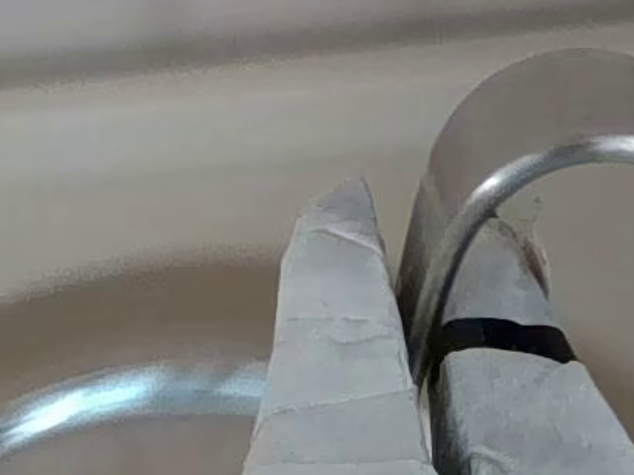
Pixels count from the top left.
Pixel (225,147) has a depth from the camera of 31.1cm.
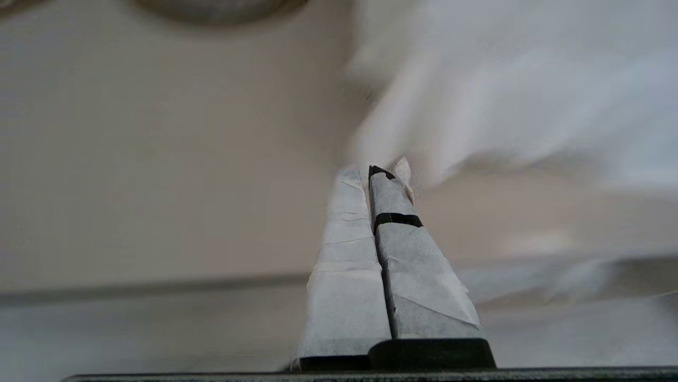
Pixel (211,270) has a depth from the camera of 27.1cm.
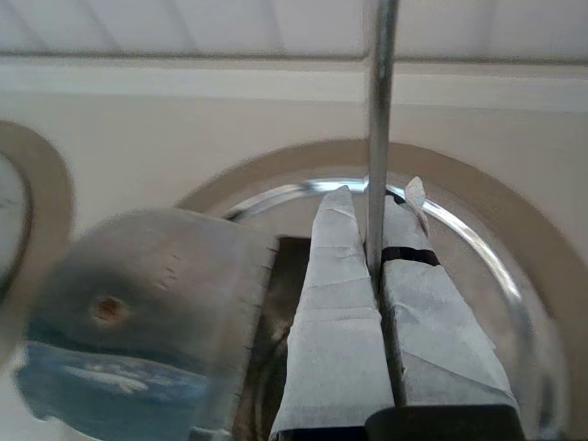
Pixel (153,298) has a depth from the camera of 25.1cm.
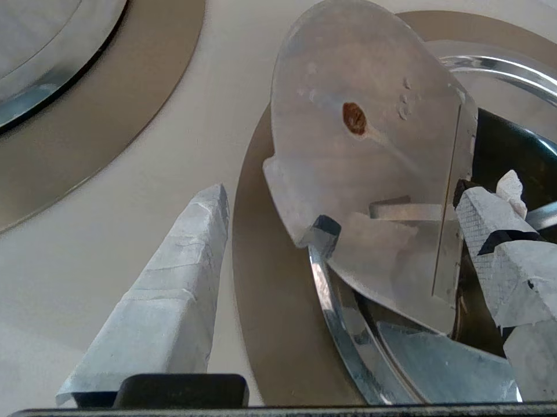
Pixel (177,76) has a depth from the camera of 20.4cm.
